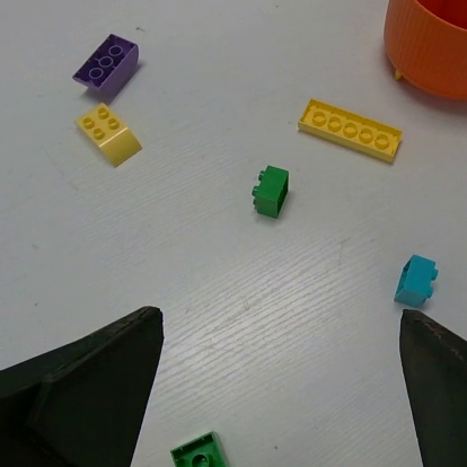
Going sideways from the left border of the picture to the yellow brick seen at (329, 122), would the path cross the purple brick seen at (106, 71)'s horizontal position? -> yes
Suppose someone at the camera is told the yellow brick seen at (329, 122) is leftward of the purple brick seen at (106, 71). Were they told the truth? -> no
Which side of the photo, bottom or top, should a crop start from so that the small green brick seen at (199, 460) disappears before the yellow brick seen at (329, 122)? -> bottom
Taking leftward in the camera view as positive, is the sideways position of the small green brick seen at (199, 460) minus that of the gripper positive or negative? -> positive
